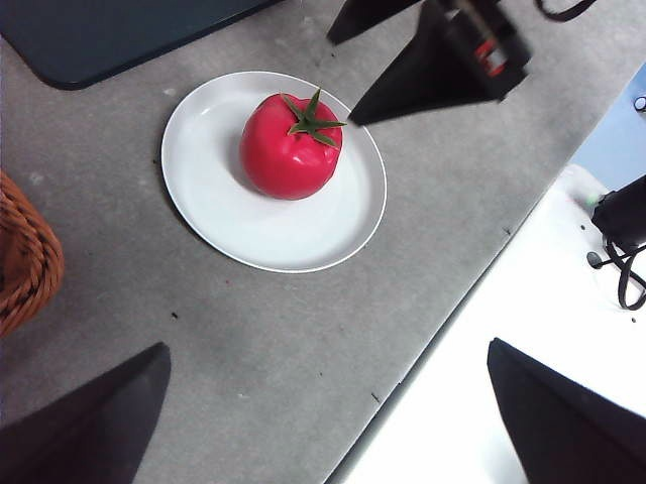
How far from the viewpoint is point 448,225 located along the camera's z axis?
43.6cm

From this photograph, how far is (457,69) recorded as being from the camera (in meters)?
0.231

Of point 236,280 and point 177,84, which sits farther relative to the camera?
point 177,84

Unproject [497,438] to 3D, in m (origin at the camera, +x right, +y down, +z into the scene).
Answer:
(0.133, 0.156, 0.368)

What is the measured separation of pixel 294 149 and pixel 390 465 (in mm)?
237

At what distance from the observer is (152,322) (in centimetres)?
31.3

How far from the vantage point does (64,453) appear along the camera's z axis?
8.1 cm

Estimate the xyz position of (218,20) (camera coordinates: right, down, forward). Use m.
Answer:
(-0.103, -0.205, 0.425)

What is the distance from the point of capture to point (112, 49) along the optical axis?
1.228 ft

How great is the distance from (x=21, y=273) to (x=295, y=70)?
0.297 m

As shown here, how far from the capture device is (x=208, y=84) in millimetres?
382

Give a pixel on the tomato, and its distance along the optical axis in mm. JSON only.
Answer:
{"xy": [291, 148], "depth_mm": 328}

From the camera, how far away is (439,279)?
1.341ft

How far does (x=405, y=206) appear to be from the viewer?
1.402 ft

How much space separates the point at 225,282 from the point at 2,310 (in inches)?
5.51

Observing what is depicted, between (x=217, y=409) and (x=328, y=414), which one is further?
(x=328, y=414)

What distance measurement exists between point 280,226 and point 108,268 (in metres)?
0.128

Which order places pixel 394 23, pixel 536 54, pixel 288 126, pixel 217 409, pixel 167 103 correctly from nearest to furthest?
pixel 217 409 → pixel 288 126 → pixel 167 103 → pixel 394 23 → pixel 536 54
